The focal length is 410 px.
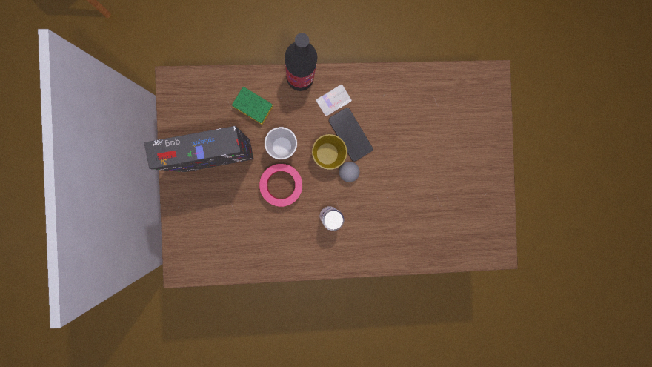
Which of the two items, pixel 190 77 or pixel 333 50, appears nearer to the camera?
pixel 190 77

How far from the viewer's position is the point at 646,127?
2007mm

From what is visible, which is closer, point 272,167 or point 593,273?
point 272,167

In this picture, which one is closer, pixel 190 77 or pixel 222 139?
pixel 222 139

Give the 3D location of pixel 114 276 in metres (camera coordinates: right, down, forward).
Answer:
(-0.577, 0.255, 1.123)

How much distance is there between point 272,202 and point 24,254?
4.560 ft

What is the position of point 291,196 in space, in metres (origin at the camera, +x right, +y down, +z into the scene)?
(-0.092, 0.035, 1.096)

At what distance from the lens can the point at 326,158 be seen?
45.13 inches

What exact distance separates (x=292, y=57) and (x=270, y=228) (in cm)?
46.8

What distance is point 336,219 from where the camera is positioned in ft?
3.341

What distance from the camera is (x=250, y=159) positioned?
112.8 cm

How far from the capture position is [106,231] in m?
1.085

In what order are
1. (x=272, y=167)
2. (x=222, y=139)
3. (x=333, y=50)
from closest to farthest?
(x=222, y=139), (x=272, y=167), (x=333, y=50)

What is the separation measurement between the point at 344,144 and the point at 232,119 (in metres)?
0.318

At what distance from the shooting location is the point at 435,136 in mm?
1174

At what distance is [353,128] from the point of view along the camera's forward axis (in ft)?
3.765

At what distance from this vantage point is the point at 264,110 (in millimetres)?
1103

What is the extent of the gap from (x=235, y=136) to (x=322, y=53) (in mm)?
1158

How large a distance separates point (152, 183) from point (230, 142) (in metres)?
0.730

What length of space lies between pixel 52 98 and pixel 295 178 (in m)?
0.571

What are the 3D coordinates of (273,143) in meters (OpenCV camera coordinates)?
(-0.144, -0.110, 1.135)

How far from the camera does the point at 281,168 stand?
1.093m

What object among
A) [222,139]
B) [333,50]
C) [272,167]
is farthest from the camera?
[333,50]
